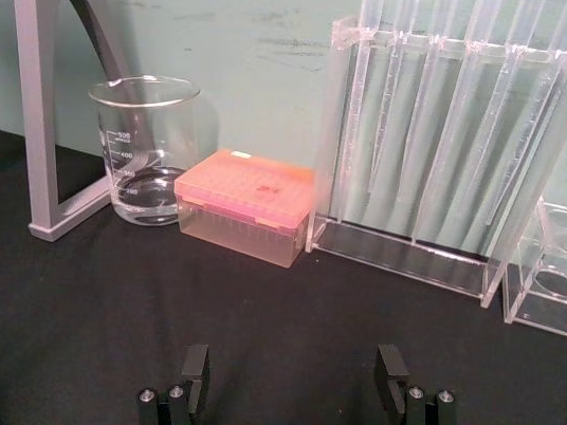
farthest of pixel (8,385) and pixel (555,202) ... pixel (555,202)
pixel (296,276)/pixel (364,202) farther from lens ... pixel (364,202)
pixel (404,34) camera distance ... 11.5 in
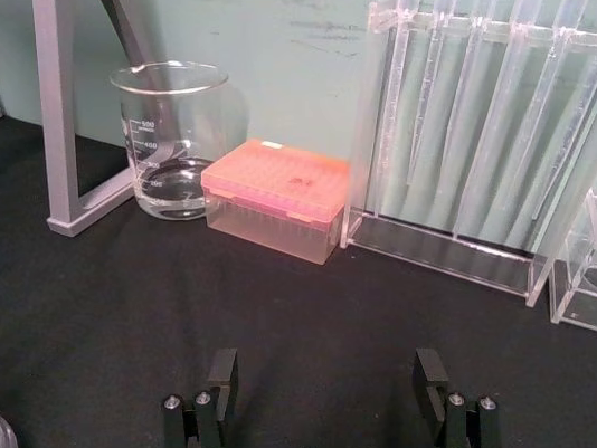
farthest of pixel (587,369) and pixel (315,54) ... pixel (315,54)
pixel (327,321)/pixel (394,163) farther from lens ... pixel (394,163)
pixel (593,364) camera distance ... 10.7 in
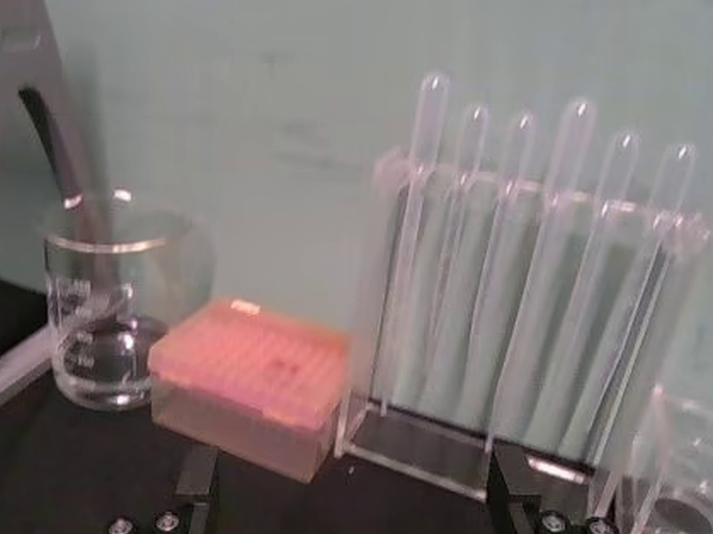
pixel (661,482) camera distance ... 13.3 in
